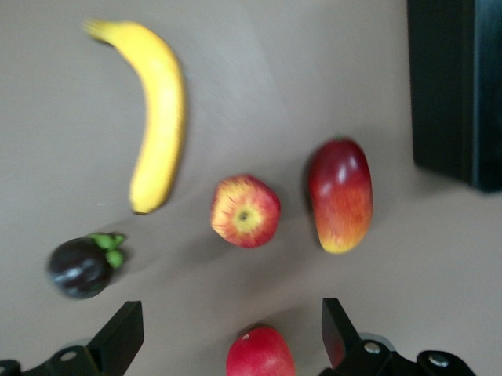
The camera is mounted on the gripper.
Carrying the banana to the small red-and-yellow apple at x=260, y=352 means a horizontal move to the right in the frame.
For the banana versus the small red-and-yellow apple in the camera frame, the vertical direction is up.
